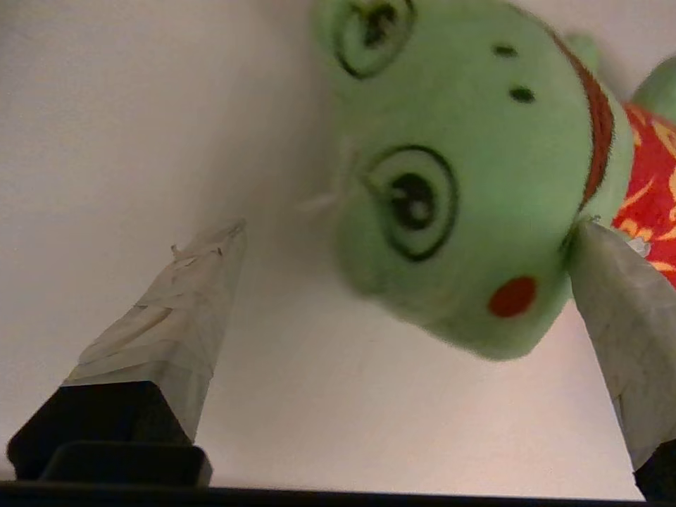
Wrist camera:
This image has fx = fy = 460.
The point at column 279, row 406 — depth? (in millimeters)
It's about 168 mm away.
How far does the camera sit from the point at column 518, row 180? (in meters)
About 0.119 m.
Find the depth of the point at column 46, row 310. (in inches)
Depth: 6.1 in.
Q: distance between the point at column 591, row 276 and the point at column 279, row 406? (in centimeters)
That's roughly 11.4 cm.
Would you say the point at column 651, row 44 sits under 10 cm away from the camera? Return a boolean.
False
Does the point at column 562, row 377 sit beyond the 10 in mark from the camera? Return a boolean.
False
